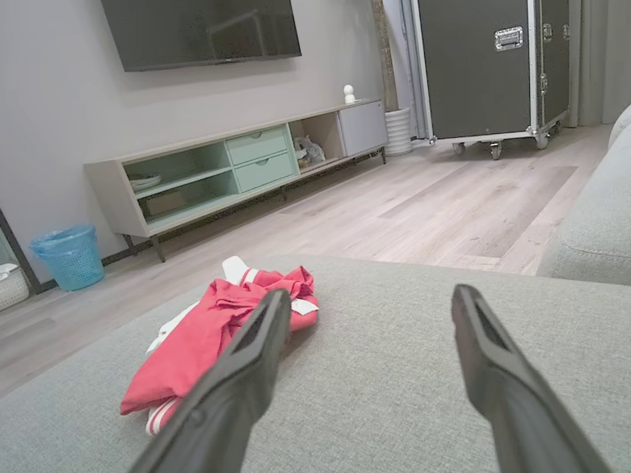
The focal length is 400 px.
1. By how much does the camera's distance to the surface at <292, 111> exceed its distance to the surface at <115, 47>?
Measured from the camera, the surface at <292, 111> sits behind the surface at <115, 47> by 87cm.
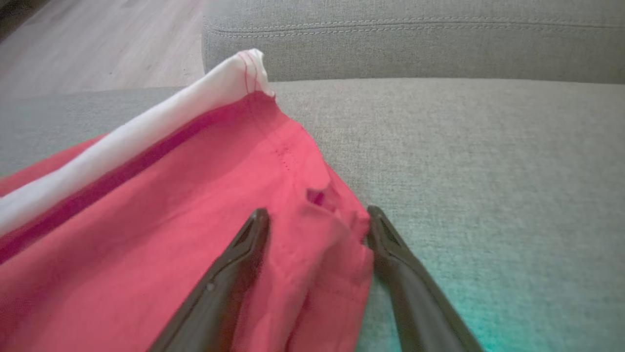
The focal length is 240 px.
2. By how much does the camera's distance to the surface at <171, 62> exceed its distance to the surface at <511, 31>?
Measured from the camera, the surface at <171, 62> sits behind the surface at <511, 31> by 62cm.
